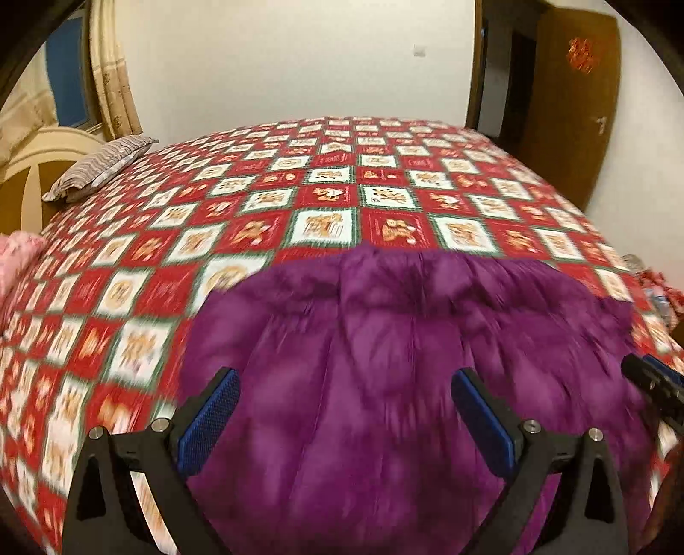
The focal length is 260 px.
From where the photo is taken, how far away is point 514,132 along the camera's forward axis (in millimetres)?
2557

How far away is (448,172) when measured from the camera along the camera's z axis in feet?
1.572

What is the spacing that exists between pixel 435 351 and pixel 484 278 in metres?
0.093

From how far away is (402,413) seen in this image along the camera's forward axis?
0.162m

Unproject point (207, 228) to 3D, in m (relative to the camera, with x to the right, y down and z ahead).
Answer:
(-0.207, -0.099, 0.349)

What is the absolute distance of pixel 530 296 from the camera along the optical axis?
0.722 ft

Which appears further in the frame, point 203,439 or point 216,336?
point 216,336

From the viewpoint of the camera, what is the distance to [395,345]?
0.636ft

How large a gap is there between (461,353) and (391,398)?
66 mm

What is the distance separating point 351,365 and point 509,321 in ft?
0.494

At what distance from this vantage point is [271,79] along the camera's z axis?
1.314m

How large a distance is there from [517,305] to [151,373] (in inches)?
14.34

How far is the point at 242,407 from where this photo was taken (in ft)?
0.510

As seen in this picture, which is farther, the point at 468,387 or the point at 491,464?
the point at 468,387

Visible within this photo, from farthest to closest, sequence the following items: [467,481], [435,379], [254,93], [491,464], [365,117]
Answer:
[254,93], [365,117], [435,379], [467,481], [491,464]

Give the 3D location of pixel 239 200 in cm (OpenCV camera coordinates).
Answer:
(-17.8, -16.0, 40.0)

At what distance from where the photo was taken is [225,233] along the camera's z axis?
33.3 cm

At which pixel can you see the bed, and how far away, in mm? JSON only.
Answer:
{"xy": [128, 299], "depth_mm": 261}
